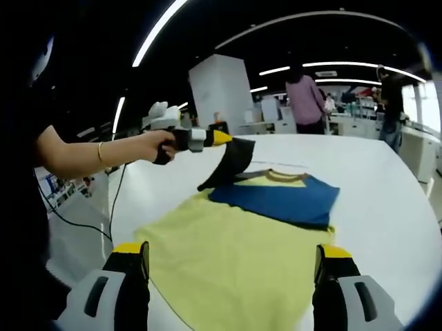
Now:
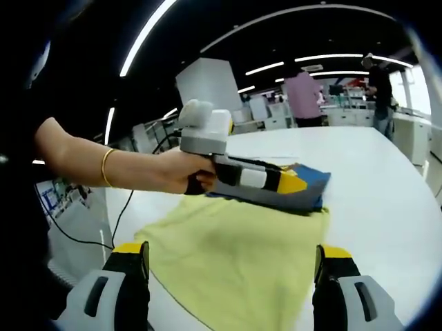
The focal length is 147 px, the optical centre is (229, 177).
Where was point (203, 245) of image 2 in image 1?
[202, 251]
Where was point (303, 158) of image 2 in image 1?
[312, 168]
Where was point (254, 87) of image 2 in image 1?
[267, 87]
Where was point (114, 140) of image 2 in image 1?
[123, 129]
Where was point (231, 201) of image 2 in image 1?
[234, 208]
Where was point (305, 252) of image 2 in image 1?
[305, 270]
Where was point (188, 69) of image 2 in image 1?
[202, 65]
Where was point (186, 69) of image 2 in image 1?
[199, 64]
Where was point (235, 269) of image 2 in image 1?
[232, 281]
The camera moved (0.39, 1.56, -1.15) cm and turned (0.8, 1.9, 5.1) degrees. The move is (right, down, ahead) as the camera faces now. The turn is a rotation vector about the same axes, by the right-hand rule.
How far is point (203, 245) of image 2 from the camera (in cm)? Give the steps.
In image 1: (202, 251)
Lens distortion: too large to triangulate
Depth ≈ 23.3 cm
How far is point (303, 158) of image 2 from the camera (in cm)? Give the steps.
In image 1: (312, 168)
Lens distortion: too large to triangulate
Depth ≈ 45.2 cm
